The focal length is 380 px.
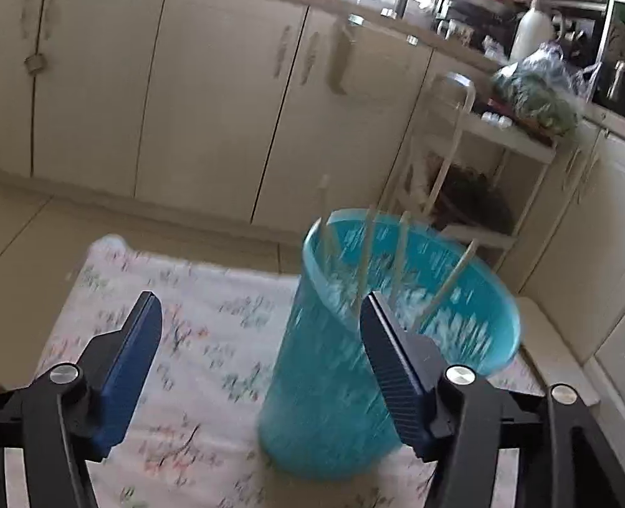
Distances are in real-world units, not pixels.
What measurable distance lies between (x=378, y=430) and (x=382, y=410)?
0.02 metres

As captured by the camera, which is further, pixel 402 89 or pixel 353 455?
pixel 402 89

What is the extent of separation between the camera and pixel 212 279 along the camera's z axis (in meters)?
0.38

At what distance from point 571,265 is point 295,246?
85.4 centimetres

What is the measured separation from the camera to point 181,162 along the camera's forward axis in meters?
1.03

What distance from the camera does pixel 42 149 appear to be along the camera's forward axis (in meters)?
0.93

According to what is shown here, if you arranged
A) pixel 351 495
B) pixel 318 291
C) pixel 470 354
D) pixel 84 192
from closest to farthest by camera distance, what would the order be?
pixel 318 291 < pixel 470 354 < pixel 351 495 < pixel 84 192

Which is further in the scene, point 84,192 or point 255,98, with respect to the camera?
point 84,192

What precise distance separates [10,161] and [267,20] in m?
0.92

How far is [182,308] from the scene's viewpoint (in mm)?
338

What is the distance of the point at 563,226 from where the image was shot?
879 mm

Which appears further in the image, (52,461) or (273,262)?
(273,262)

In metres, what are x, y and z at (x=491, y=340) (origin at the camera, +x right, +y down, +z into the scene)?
(0.104, 0.052, 0.202)

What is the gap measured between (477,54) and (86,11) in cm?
110.9

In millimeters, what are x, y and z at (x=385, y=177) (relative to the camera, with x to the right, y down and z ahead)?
(225, -227, 1139)

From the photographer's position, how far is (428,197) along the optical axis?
973 mm

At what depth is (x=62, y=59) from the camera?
790 millimetres

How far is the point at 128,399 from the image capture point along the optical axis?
81mm

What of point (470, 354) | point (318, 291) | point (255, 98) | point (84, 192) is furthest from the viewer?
point (84, 192)

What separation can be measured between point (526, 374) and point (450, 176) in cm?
78.9

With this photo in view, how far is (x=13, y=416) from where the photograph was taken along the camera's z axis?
0.06 meters

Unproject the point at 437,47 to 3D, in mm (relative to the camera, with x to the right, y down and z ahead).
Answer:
(371, -558, 923)

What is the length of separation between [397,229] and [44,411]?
23.2 centimetres
